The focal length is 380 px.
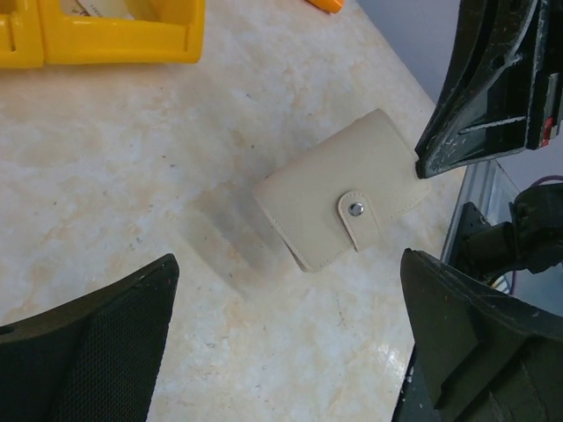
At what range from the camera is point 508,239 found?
0.46 m

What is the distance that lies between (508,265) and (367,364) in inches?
9.95

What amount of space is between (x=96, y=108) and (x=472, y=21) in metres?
0.27

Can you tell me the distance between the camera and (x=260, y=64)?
1.368 ft

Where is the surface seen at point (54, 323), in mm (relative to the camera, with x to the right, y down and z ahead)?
(-46, 23, 78)

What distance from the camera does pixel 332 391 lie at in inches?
12.23

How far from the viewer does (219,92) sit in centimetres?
36.3

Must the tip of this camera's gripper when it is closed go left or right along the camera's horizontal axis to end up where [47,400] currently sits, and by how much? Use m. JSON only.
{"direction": "left", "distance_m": 0.047}

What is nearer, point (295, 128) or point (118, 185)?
point (118, 185)

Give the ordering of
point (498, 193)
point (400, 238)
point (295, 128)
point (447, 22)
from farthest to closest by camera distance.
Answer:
point (498, 193) > point (447, 22) > point (400, 238) > point (295, 128)

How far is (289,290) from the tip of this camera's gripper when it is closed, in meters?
0.18

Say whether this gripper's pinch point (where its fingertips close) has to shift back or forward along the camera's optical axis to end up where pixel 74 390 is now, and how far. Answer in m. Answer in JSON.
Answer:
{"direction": "back", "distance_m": 0.072}

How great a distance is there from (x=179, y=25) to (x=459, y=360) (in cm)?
30.4

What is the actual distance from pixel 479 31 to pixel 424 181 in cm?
10.2

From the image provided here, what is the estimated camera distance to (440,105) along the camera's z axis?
0.25 m

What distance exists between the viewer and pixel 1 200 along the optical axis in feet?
0.74

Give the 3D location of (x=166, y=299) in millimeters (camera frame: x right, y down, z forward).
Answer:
(-39, 30, 131)

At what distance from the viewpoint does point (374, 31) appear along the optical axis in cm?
63.1

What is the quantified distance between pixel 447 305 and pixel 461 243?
452mm

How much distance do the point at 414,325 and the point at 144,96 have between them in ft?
0.90

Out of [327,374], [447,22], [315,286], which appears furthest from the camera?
[447,22]

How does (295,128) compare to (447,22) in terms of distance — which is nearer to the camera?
(295,128)

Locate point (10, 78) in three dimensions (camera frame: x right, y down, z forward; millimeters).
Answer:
(-179, -87, 255)

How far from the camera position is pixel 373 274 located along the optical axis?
0.40 m

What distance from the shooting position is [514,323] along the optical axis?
0.08 metres

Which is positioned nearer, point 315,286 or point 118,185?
point 118,185

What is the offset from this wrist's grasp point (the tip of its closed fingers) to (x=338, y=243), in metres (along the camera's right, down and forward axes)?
(0.032, 0.002, 0.102)
